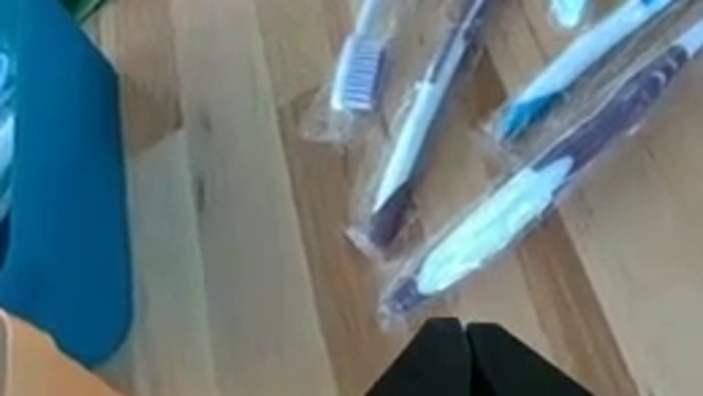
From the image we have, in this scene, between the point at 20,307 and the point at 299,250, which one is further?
the point at 299,250

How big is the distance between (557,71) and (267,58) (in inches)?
5.44

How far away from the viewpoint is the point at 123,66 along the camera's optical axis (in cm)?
43.3

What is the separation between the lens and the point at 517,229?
10.73 inches

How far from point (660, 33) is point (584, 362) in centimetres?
11.2

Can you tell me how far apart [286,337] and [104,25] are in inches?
9.23

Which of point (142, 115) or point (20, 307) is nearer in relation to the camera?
point (20, 307)

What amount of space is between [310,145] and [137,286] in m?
0.09

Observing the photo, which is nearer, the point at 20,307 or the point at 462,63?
the point at 20,307

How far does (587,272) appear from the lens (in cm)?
25.6

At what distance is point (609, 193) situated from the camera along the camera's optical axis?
265mm

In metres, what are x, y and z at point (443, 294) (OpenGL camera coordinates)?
(0.029, -0.031, -0.277)

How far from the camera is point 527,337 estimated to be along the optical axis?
0.26m

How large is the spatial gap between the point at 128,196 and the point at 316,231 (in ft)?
0.34

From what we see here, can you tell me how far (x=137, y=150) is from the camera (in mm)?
394

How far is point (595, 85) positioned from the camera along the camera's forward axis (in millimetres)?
286

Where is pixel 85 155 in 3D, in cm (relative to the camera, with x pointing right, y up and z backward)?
(-10.8, 1.7, -36.1)

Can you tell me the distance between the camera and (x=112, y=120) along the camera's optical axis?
40.1 cm

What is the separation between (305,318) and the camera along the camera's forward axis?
0.30 meters

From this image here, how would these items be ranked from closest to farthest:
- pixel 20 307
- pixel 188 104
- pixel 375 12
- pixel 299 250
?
pixel 20 307
pixel 299 250
pixel 375 12
pixel 188 104

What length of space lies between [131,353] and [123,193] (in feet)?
0.25

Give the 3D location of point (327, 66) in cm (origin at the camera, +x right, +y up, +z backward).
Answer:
(-1.0, 5.3, -35.7)

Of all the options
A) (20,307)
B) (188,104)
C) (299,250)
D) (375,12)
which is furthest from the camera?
(188,104)
